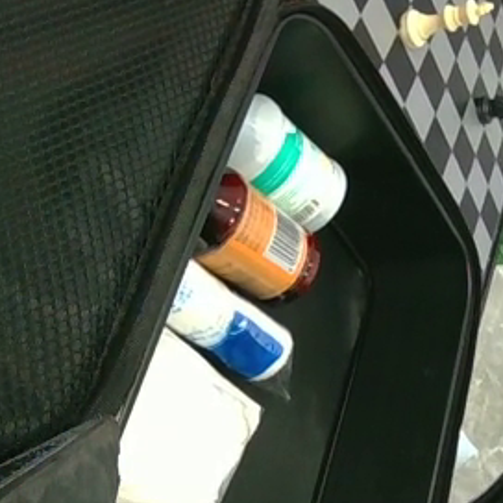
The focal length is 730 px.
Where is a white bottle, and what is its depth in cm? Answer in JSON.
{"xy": [274, 158], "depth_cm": 34.1}
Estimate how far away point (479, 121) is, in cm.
63.0
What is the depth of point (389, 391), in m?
0.444
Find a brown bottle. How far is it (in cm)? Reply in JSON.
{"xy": [257, 248], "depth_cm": 32.9}
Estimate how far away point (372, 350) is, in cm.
46.6
